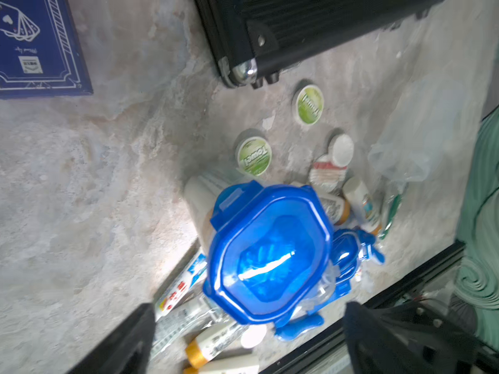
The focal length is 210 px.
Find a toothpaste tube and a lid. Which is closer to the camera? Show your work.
Toothpaste tube: pixel (193, 273), depth ~ 26.0 cm
Lid: pixel (278, 237), depth ~ 12.8 cm
Compare the depths: 12.8 < 26.0
Closer to the camera: lid
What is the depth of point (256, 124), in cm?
25.6
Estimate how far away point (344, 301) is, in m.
0.434
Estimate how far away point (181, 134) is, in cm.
22.5
